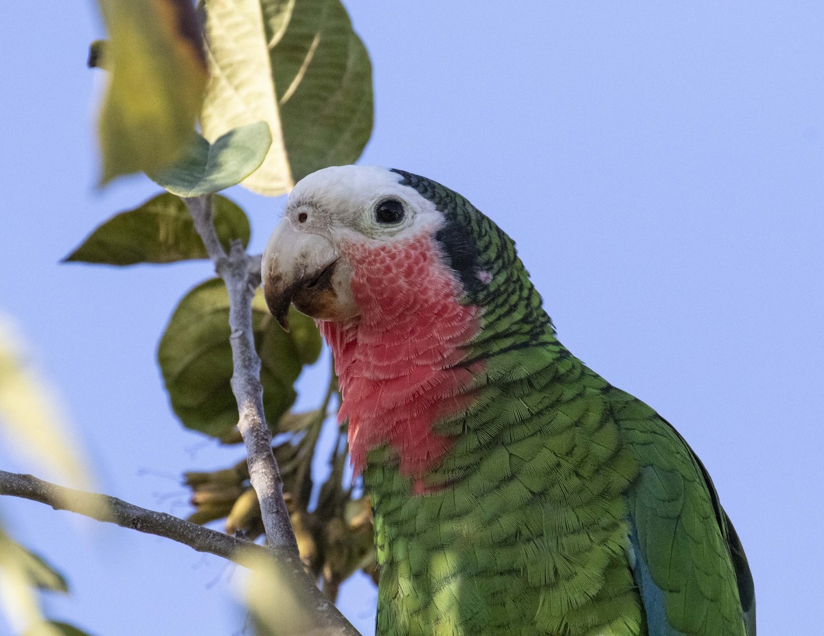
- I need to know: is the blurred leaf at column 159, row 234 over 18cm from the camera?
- Yes
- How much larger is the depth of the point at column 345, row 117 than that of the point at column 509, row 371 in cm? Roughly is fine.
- 7cm
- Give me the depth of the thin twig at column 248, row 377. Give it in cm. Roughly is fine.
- 31cm
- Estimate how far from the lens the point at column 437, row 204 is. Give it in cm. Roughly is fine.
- 32cm
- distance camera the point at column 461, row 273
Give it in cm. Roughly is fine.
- 31cm
